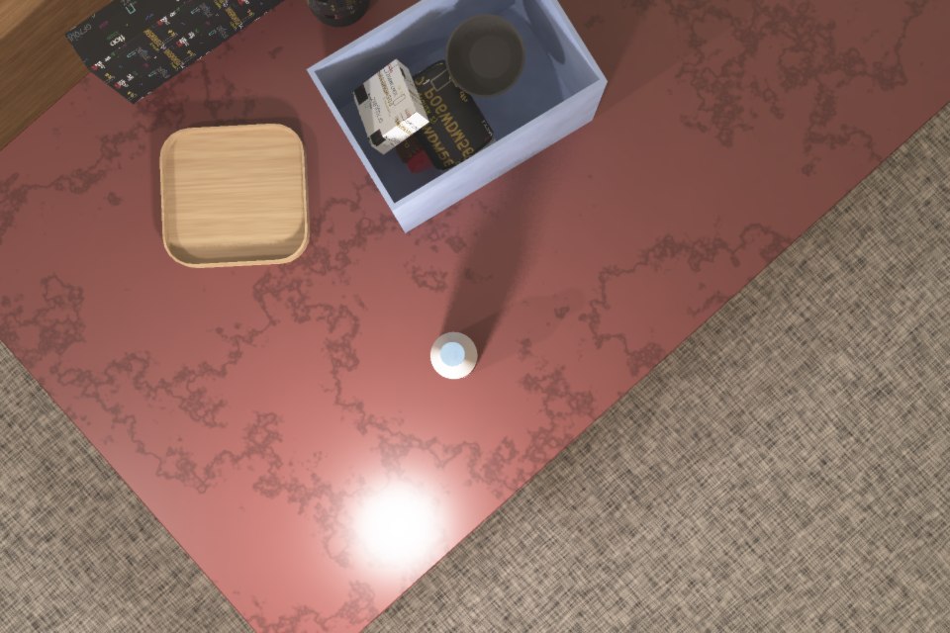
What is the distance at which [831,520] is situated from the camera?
244.4 centimetres

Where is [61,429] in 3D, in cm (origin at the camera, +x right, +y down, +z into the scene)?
(-83.2, 22.8, 247.3)

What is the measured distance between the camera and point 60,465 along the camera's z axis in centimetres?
247.0

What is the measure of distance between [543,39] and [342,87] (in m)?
0.278

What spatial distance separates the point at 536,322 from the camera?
1.673 m

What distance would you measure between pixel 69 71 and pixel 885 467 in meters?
1.697

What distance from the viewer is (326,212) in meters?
1.685

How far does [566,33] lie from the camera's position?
1494 mm

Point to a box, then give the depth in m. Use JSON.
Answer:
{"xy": [390, 107], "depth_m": 1.491}

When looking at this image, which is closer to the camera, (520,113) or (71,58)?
(520,113)

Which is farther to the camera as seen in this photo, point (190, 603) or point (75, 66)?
point (190, 603)

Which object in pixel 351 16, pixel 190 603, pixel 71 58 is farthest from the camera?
pixel 190 603

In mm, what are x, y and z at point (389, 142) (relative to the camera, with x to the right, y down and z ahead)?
(-104, -211, 1496)

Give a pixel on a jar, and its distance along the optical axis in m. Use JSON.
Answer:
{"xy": [449, 120], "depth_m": 1.533}

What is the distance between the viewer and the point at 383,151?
1.506 metres

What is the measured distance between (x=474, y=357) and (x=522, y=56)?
377mm

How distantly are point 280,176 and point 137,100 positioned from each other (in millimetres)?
225

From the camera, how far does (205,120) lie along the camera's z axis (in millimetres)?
1694

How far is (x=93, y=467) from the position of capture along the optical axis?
8.099ft
